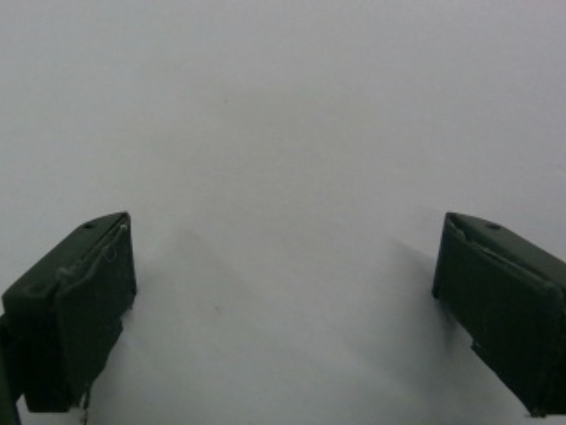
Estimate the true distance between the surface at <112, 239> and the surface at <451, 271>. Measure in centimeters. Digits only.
7.2

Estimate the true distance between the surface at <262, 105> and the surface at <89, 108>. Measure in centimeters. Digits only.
6.0

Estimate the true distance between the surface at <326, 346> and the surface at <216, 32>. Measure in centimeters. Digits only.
12.3

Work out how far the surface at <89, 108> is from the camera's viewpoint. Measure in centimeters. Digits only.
12.7

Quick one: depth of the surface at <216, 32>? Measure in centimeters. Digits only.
15.0

